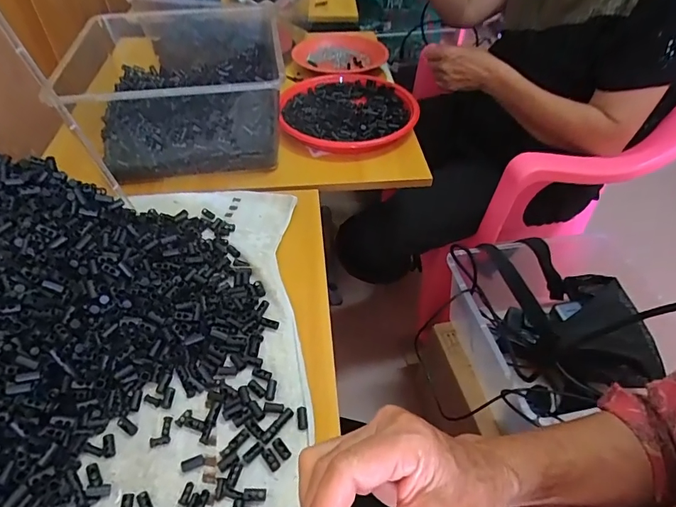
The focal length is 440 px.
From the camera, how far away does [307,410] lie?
40.3 centimetres

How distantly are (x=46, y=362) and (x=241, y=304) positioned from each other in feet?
0.598

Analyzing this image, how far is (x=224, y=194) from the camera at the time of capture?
23.98 inches

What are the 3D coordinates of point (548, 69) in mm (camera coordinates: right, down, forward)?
(365, -318, 757)

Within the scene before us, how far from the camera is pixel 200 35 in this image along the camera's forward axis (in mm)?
812

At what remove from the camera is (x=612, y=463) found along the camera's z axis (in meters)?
0.319

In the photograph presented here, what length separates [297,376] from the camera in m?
0.433

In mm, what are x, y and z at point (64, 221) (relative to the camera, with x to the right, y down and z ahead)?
(-279, -32, 446)

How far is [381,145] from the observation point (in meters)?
0.691

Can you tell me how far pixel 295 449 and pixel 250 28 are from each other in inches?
28.91

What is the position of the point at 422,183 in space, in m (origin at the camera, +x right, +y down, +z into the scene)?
(0.127, -0.106, 0.659)

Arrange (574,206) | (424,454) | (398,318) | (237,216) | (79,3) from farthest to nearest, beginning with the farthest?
(79,3)
(398,318)
(574,206)
(237,216)
(424,454)

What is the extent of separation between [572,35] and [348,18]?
2.197ft

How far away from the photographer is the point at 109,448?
0.377 meters

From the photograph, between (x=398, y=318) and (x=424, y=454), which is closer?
(x=424, y=454)

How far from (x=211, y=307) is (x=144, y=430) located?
131 mm

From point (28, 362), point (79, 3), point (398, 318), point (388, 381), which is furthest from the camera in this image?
point (79, 3)

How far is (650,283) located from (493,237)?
55.49 inches

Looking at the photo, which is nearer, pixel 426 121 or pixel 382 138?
pixel 382 138

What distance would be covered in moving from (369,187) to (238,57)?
34.4 cm

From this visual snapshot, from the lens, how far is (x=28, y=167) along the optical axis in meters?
0.477

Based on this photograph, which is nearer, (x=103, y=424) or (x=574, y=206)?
(x=103, y=424)

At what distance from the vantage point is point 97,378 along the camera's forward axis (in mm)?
404
